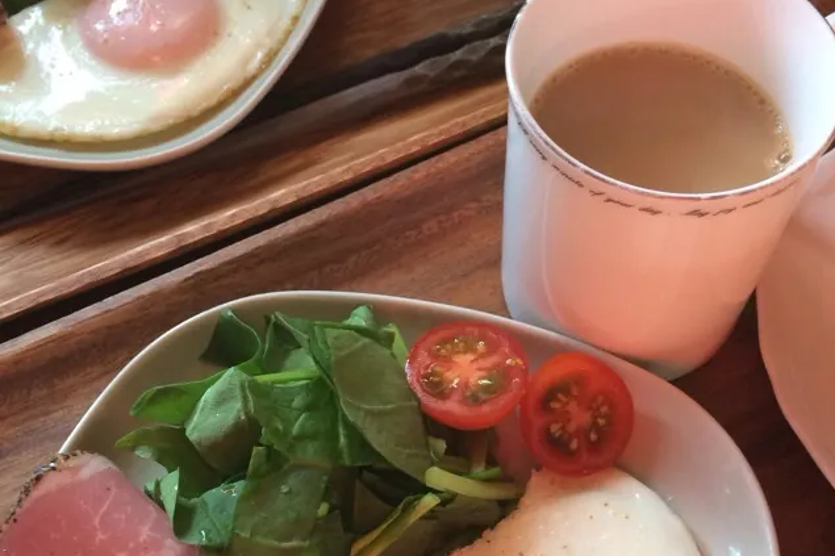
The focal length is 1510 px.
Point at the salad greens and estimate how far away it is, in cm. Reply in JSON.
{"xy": [314, 460], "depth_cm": 34.0}
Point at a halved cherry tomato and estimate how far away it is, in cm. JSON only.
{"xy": [576, 414], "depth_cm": 35.7}
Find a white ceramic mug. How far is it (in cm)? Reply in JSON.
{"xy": [652, 234], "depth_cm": 32.9}
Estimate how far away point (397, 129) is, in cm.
44.3
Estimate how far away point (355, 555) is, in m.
0.348
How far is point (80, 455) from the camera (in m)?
0.356
